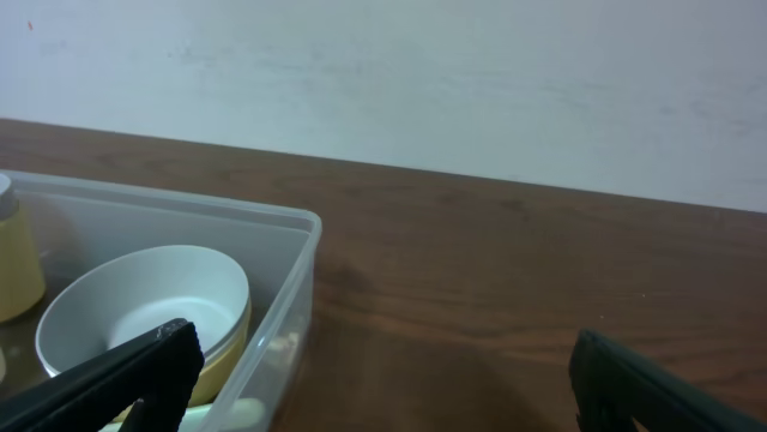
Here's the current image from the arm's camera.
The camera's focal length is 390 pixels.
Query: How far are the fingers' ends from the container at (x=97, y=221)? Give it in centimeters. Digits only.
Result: 32.0
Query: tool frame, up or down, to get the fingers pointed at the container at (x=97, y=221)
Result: down
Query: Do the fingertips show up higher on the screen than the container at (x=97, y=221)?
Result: no
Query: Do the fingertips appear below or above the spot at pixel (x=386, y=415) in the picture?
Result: above
